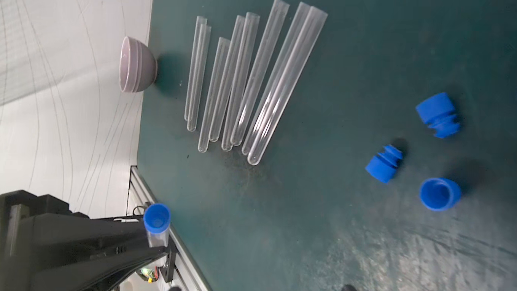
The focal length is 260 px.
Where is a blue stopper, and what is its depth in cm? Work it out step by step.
Position in the image: (442, 194)
Opposite edges: (440, 178), (440, 210)
Apparent size = 210 - 178 = 32 px
Actual size ≈ 1.7 cm
Depth = focal length * actual size / apparent size = 260 * 1.7 / 32 = 13.8 cm
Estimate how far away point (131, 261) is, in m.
0.185
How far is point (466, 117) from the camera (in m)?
0.141
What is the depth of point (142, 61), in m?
0.561
